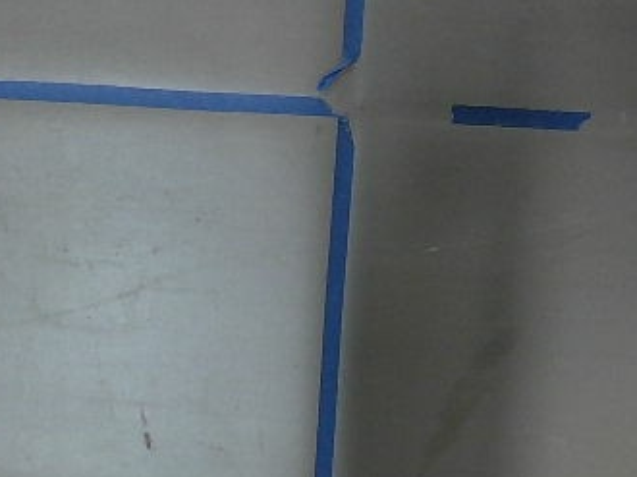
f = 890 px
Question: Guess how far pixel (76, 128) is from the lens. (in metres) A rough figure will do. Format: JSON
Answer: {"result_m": 0.48}

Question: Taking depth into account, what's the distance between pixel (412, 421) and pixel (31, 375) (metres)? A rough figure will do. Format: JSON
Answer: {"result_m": 0.22}

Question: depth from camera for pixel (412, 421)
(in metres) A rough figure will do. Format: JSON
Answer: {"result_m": 0.51}

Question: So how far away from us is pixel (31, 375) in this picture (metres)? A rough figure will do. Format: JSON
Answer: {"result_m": 0.50}

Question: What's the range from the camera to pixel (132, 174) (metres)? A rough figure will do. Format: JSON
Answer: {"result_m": 0.49}

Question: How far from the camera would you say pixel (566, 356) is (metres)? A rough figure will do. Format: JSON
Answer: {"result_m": 0.51}

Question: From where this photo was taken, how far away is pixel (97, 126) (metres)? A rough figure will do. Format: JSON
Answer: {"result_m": 0.48}

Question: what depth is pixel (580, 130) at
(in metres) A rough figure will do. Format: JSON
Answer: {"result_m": 0.49}

